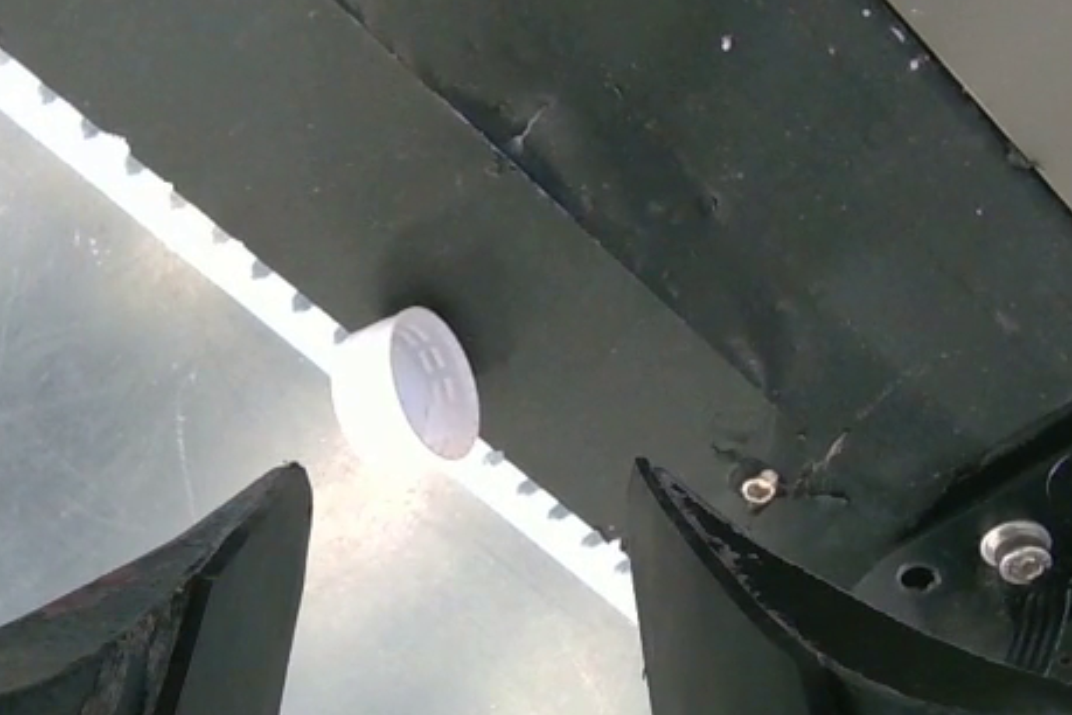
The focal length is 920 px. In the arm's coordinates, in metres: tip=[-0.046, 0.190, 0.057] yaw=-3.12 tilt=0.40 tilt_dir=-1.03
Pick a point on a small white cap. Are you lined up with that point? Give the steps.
Small white cap: pixel (405, 396)
Spot straight below the gripper: (516, 346)
Error right in the image ≈ -0.017 m
Error up in the image ≈ 0.000 m
Image right, in the arm's axes = (cos(yaw), sin(yaw)) = (cos(-3.12), sin(-3.12)) = (-1.000, -0.022)
Image up, in the arm's axes = (-sin(yaw), cos(yaw)) = (0.022, -1.000)
Move = error right * image right + error up * image up = -0.017 * (-1.000, -0.022) + 0.000 * (0.022, -1.000) = (0.017, 0.000) m
Target = tip + move = (-0.046, 0.190) + (0.017, 0.000) = (-0.029, 0.190) m
Length of the move = sqrt(0.017^2 + 0.000^2) = 0.017 m
Lined up (within 0.02 m)? 0.017 < 0.02, so yes
